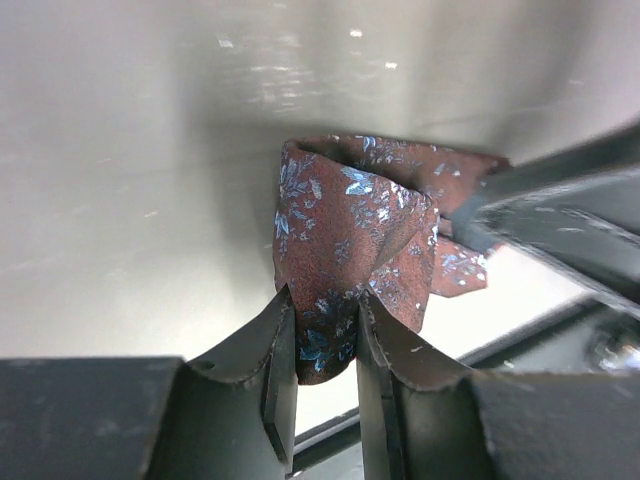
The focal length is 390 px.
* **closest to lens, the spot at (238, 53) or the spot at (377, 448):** the spot at (377, 448)
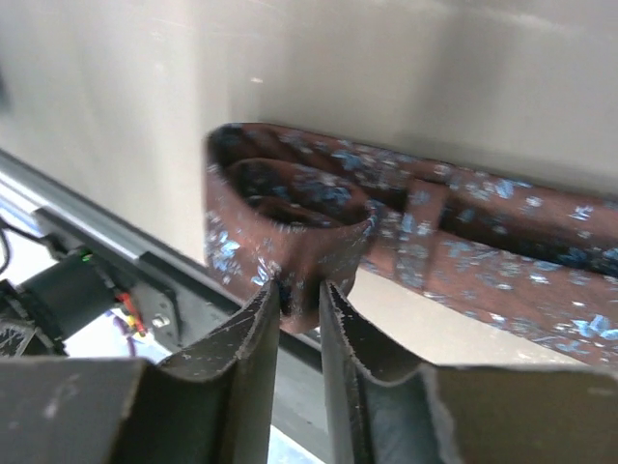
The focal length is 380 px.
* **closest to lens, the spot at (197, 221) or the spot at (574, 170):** the spot at (574, 170)
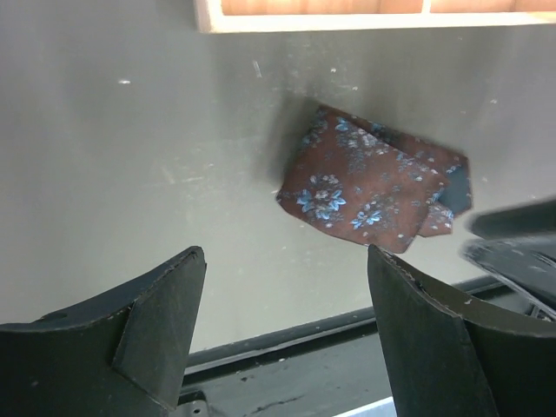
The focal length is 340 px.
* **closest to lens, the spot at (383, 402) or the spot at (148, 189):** the spot at (148, 189)
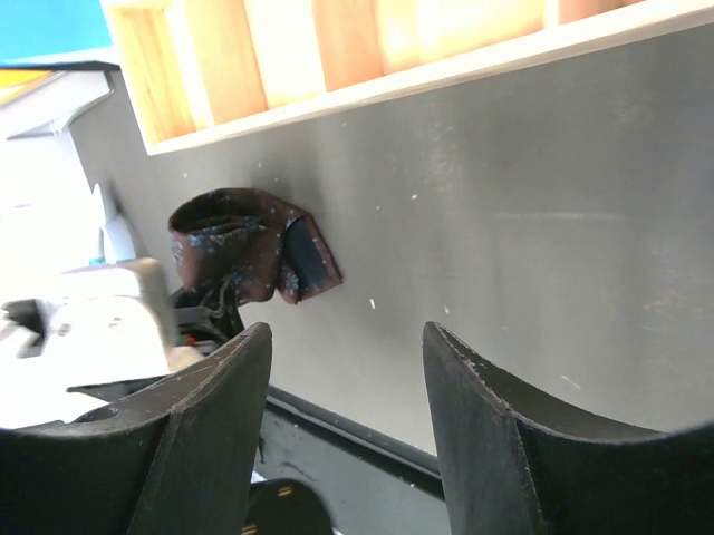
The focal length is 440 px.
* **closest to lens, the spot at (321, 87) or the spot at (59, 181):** the spot at (321, 87)
